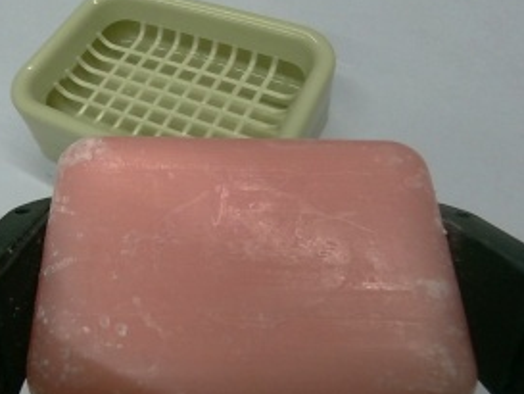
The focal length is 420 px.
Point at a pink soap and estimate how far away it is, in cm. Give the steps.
Location: (248, 291)
Endpoints: (42, 274), (453, 279)
Size in pixels = √((453 - 42)² + (279 - 274)²) = 411 px
Real size ≈ 7.0 cm
Distance = focal length × real size / size in pixels = 420 × 7.0 / 411 = 7.2 cm
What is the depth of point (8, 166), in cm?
19.6
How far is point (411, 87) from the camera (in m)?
0.19
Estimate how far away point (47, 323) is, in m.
0.07
